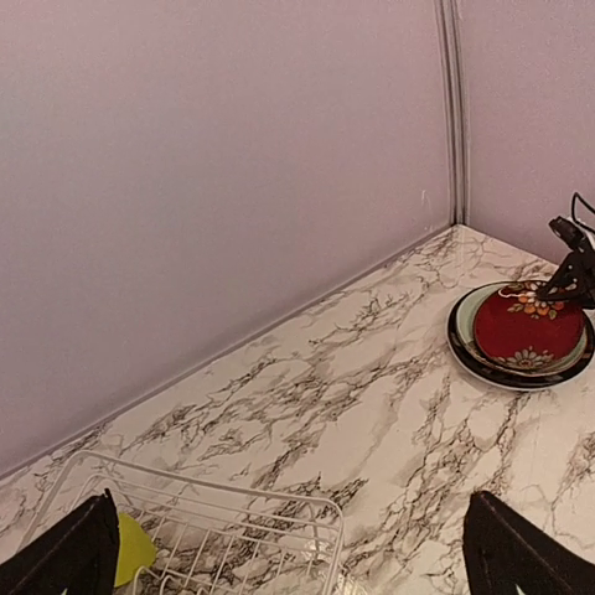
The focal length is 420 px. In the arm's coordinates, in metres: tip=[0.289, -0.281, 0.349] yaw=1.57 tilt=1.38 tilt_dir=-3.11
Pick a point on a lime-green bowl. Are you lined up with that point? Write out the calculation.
Lime-green bowl: at (134, 546)
Where the gripper would land if lowered vertically: below the image
Offset right in the image ≈ -0.198 m
Offset up in the image ≈ 0.097 m
Image right, in the arm's axes = (cos(yaw), sin(yaw)) = (cos(1.57), sin(1.57)) = (0.001, 1.000)
Image up, in the arm's axes = (-sin(yaw), cos(yaw)) = (-1.000, 0.001)
Move = offset right × image right + offset up × image up = -0.198 × (0.001, 1.000) + 0.097 × (-1.000, 0.001) = (-0.097, -0.198) m
Goal = tip + move = (0.289, -0.281) + (-0.097, -0.198) = (0.192, -0.479) m
Length of the move = √((-0.097)² + (-0.198)²) = 0.220 m
Lined up (within 0.02 m)? 0.220 ≥ 0.02, so no
